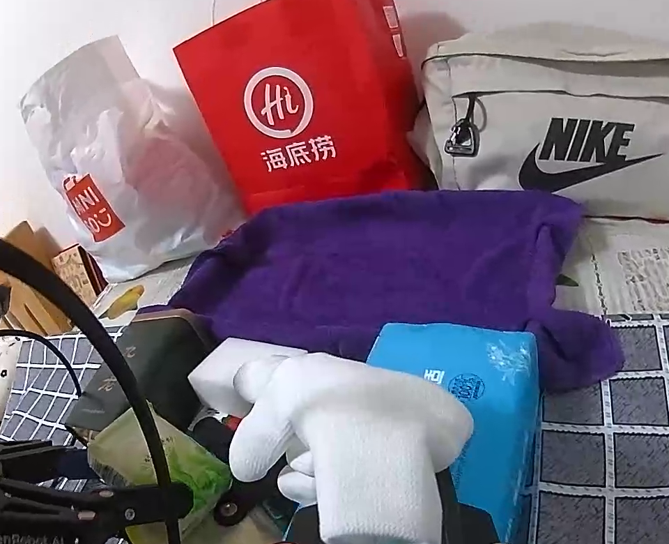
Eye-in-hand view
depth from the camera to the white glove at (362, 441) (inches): 3.8
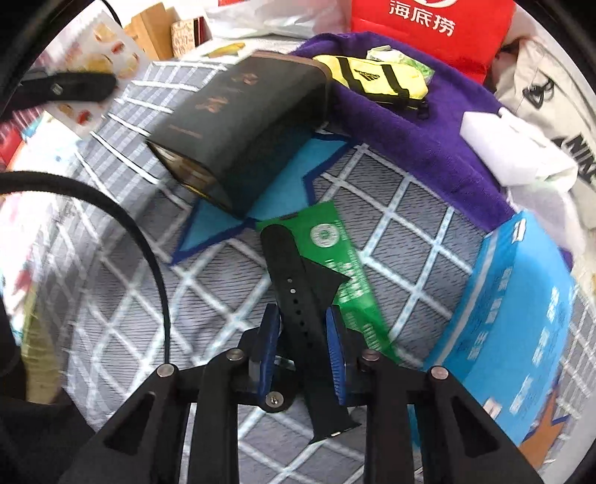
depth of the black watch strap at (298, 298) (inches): 4.9
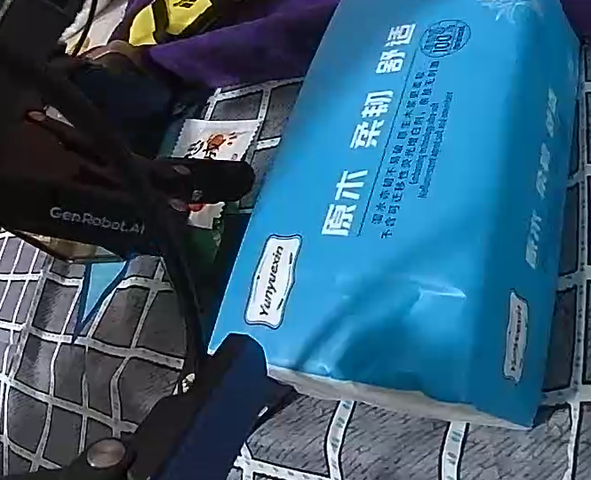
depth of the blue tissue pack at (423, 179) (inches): 5.5
